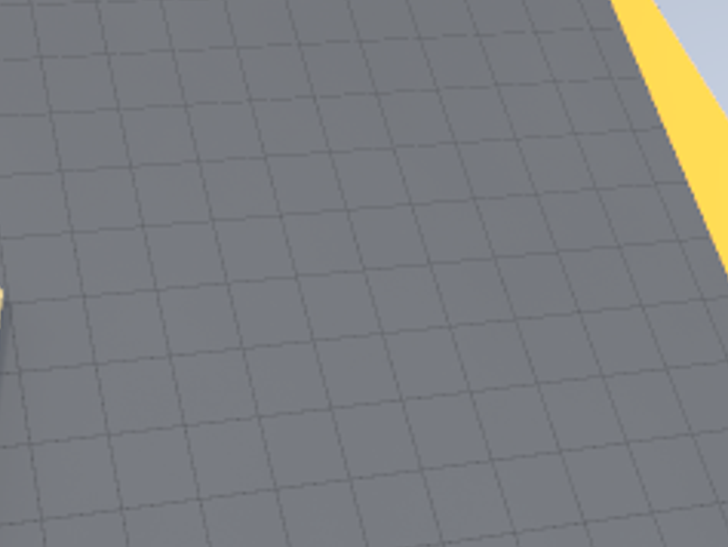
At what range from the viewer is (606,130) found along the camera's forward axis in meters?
0.325

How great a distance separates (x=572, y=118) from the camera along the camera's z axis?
1.063 feet

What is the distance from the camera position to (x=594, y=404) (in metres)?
0.286

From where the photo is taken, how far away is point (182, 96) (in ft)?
0.971

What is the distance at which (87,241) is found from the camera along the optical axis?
271 mm

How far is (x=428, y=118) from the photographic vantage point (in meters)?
0.312

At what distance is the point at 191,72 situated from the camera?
0.984 feet
